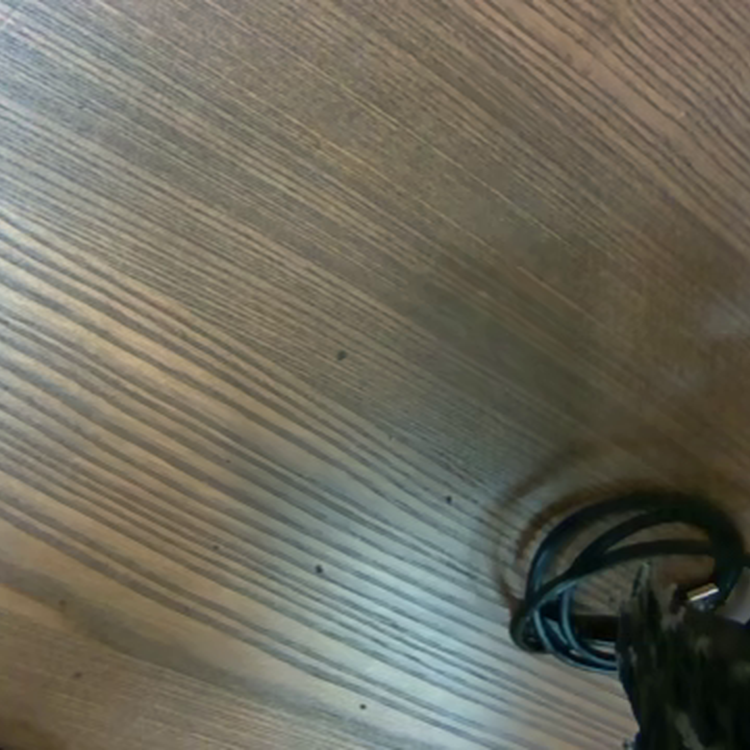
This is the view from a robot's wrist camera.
### Relative to the hand, does the coil at (640, 567) fall on the left or right?
Options: left | right
right

### How far does the TCP still need to travel forward to reach the level of the coil at (640, 567)?
Options: 27.6 cm | 15.5 cm | 49.0 cm
15.5 cm

